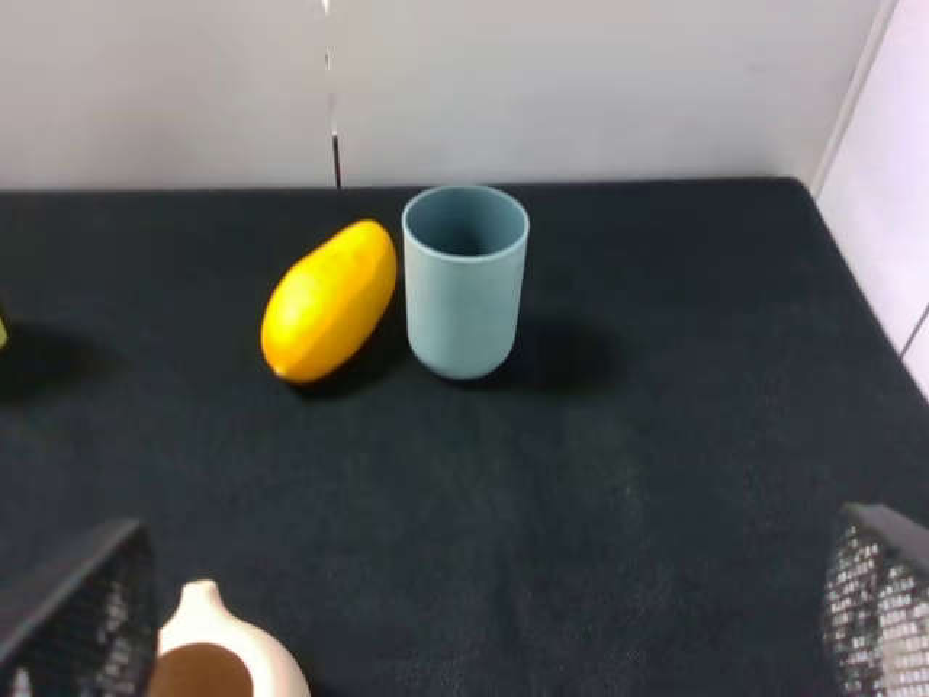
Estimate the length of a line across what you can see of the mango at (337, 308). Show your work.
Physical span ≈ 6.2 cm
Opposite edges: (293, 265), (366, 337)
Span in the image = √((366 - 293)² + (337 - 265)²) = 103 px
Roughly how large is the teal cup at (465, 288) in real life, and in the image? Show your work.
Physical span ≈ 11.6 cm
Opposite edges: (465, 186), (465, 379)
Span in the image = 379 - 186 = 193 px
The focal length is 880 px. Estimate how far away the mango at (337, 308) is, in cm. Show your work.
Distance from the camera = focal length × physical span / span in the image = 880 × 6.2 / 103 = 53.0 cm
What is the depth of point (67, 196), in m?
0.659
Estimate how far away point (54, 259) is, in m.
0.608
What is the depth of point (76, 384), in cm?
52.7
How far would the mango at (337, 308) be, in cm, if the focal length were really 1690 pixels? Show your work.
Distance from the camera = focal length × physical span / span in the image = 1690 × 6.2 / 103 = 101.7 cm
